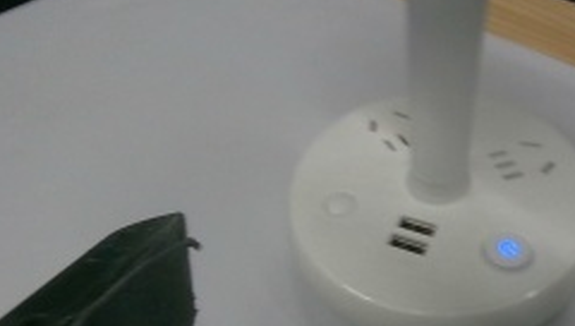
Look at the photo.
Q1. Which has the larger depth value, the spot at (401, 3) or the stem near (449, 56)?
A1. The spot at (401, 3)

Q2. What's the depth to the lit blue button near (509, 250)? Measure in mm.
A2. 162 mm

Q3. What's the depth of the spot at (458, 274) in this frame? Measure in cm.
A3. 16.1 cm

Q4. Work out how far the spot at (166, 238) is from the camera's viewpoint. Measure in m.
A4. 0.082 m

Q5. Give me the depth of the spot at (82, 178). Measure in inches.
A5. 10.8 in

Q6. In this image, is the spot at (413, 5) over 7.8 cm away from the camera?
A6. Yes

